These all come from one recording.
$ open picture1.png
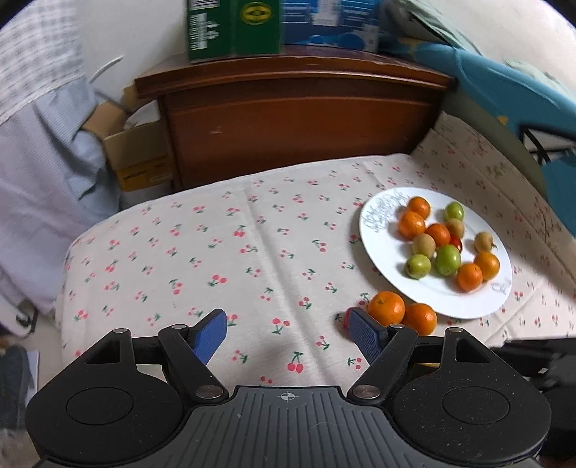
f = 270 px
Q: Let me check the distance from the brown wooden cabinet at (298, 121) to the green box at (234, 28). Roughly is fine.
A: Around 16 centimeters
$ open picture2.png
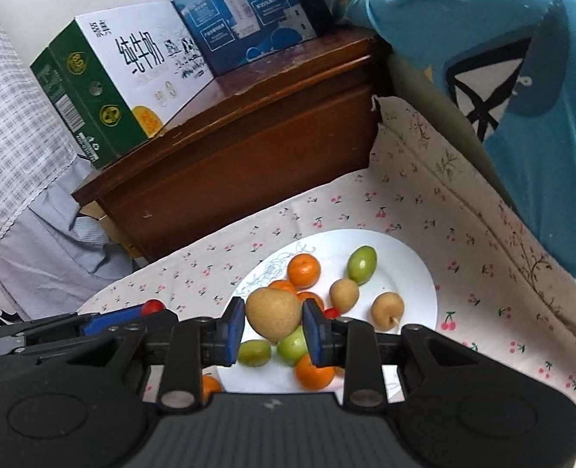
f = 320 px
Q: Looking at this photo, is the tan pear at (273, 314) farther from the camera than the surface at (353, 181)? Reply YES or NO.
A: NO
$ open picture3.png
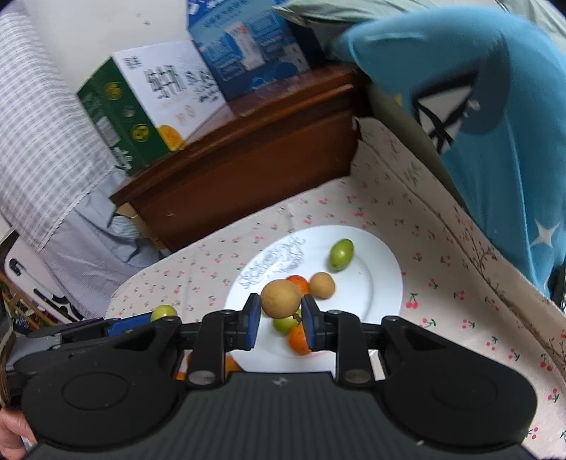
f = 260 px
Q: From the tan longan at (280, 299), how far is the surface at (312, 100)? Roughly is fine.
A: Around 30 centimeters
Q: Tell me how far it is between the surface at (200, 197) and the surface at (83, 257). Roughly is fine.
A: Around 44 centimeters
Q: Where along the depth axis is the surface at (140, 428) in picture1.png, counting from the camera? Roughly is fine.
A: Around 4 centimeters
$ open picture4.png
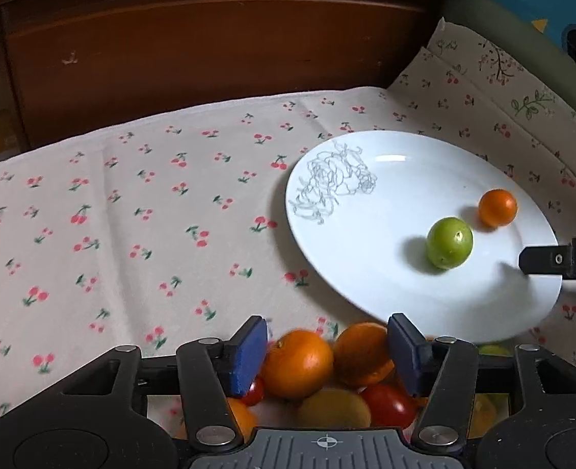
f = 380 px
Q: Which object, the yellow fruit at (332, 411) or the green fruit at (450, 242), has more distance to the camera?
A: The green fruit
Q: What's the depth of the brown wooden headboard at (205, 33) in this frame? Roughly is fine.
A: Around 30 centimeters
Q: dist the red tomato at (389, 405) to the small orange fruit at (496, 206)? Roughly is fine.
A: Around 17 centimeters
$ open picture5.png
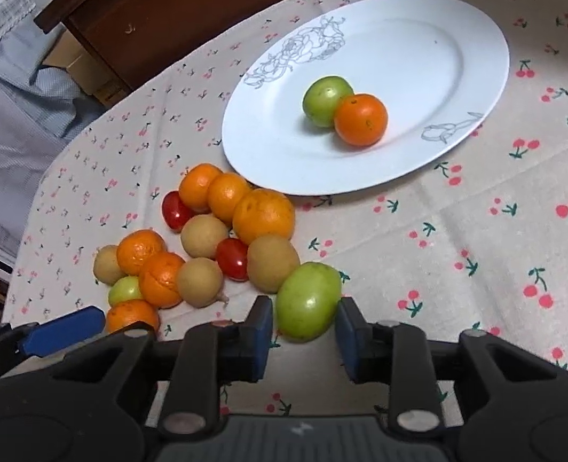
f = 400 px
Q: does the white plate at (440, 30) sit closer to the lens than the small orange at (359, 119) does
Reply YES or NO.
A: NO
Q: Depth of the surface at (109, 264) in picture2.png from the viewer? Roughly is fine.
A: Around 68 centimeters
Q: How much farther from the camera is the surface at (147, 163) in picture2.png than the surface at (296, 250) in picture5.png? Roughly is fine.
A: 20 centimeters
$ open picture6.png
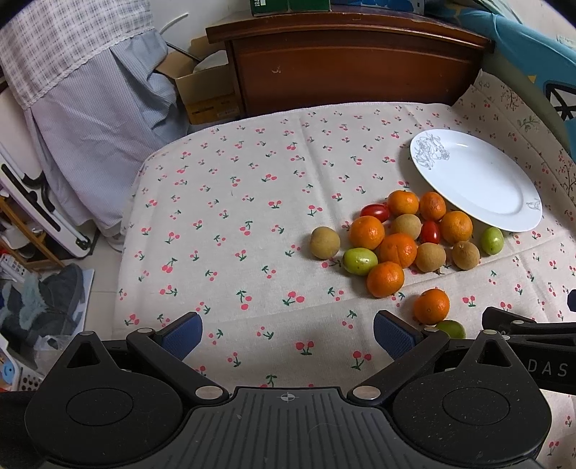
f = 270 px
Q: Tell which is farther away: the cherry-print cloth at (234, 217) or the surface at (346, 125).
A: The surface at (346, 125)
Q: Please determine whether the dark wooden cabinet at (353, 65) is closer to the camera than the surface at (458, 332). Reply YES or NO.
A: NO
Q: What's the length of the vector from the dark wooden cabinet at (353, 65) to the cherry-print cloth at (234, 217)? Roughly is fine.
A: Around 32 centimeters
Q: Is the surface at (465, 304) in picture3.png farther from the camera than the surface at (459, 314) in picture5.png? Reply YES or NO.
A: YES
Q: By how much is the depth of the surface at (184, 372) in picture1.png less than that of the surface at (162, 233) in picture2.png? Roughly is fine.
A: 42 centimeters
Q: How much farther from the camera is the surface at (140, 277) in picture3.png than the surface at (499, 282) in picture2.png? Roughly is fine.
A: 26 centimeters
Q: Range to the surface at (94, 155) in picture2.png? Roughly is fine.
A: Around 39 centimeters
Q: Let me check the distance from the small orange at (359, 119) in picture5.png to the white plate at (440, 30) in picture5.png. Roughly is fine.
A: Around 11 centimeters
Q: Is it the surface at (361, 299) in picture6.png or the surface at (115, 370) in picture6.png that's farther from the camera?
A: The surface at (361, 299) in picture6.png
